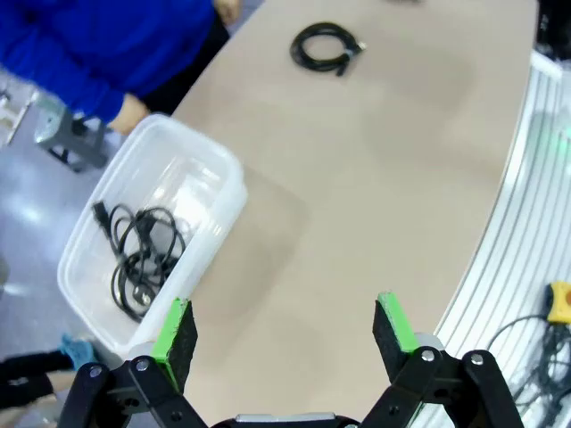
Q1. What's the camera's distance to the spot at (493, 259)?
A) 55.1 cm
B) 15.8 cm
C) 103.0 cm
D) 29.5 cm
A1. A)

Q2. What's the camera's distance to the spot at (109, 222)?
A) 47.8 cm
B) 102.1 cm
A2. A)

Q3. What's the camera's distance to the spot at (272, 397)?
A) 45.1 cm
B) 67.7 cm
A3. A)

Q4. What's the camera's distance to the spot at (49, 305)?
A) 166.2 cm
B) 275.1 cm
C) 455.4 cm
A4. A)

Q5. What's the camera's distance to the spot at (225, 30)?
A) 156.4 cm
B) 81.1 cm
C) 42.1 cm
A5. B)

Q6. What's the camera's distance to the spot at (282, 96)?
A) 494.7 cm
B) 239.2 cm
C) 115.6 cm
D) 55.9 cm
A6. D)

